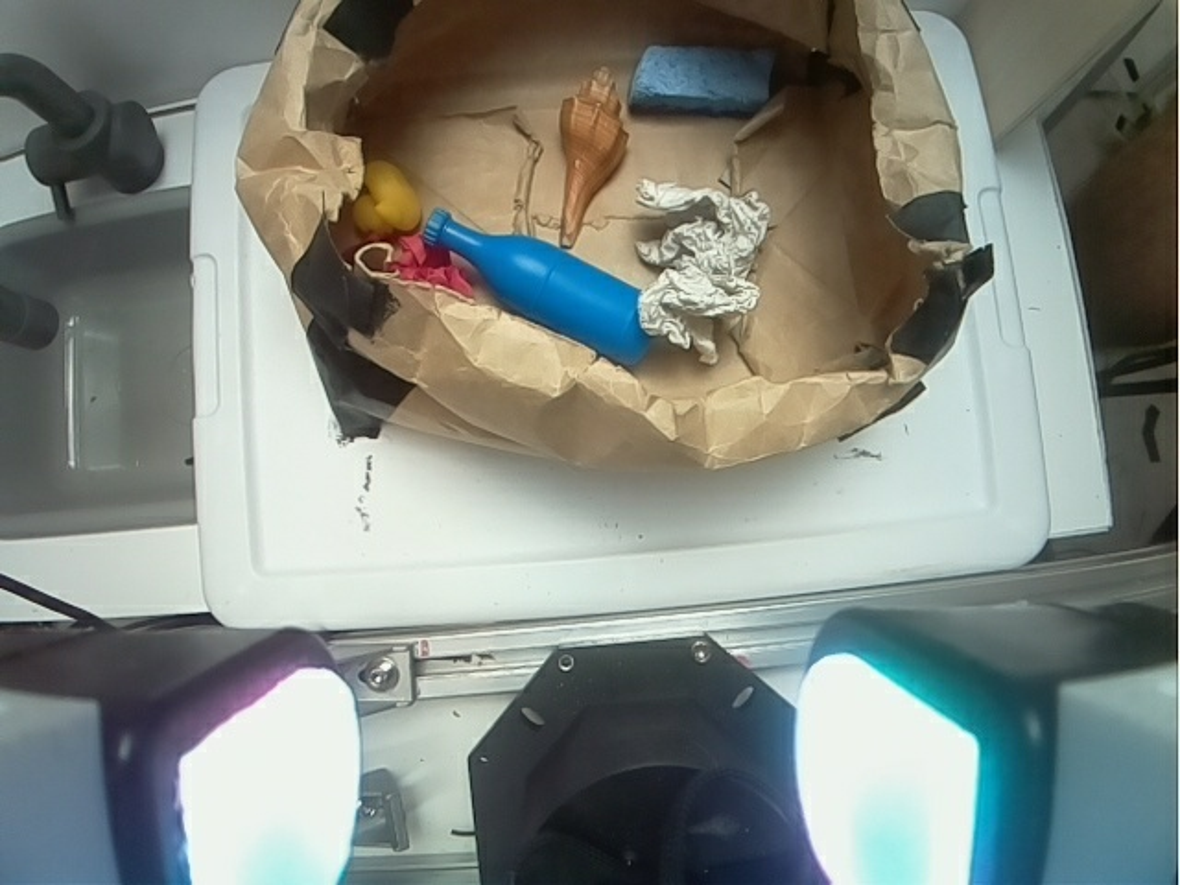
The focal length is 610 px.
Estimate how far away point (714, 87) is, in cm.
29.0
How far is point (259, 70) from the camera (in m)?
0.307
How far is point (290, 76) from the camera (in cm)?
19.7
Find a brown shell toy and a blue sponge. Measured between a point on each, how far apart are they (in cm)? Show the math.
Brown shell toy: at (592, 128), depth ≈ 28.2 cm
Blue sponge: at (707, 82), depth ≈ 29.1 cm
Difference in the image plane ≈ 6.4 cm
Depth difference = 29.1 - 28.2 = 0.9 cm
Straight-line distance = √(difference in the image plane² + depth difference²) = √(6.4² + 0.9²) = 6.5 cm
